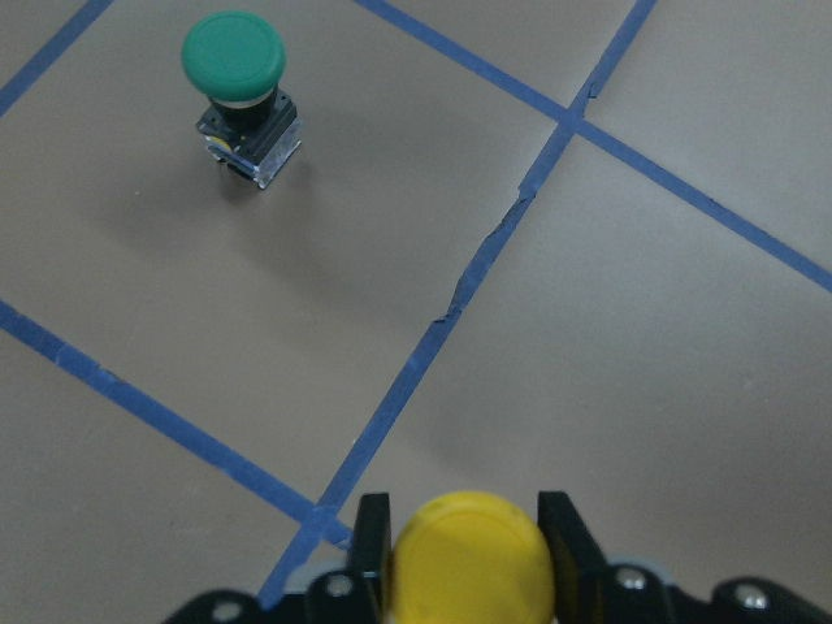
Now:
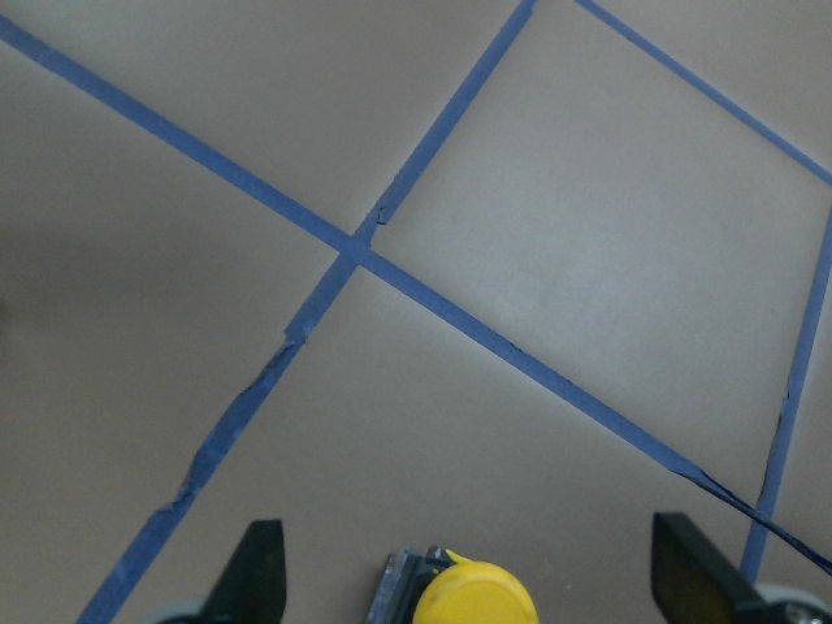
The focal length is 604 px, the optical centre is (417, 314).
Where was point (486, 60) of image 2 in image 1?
out of view
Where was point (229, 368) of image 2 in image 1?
[478, 216]
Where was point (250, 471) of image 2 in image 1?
[500, 295]
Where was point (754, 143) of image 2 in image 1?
out of view
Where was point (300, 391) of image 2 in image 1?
[534, 235]
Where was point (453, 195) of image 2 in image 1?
[652, 71]
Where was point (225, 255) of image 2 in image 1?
[467, 126]
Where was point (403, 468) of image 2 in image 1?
[621, 299]
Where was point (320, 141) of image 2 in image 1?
[535, 28]
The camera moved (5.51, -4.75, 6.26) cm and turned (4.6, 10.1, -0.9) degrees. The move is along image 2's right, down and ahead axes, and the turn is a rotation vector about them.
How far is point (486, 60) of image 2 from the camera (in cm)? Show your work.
Same point in image 1: out of view, so can't triangulate
Depth ≈ 34.5 cm
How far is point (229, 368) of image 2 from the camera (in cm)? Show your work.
Same point in image 1: (478, 216)
Lens distortion: small
Without the rotation = (478, 216) rotated by (-4.6, -10.1, 0.9) degrees = (372, 266)
Disparity in x = 372 − 229 = 143 px
Pixels from centre = 372 − 417 = -45 px
Depth = (focal length × move right − pixels from centre × move ahead) ÷ disparity = (604 × 5.51 − (-45) × 6.26) ÷ 143 = (3328.04 − (-281.7)) ÷ 143 = 3609.74 ÷ 143 = 25.2 cm
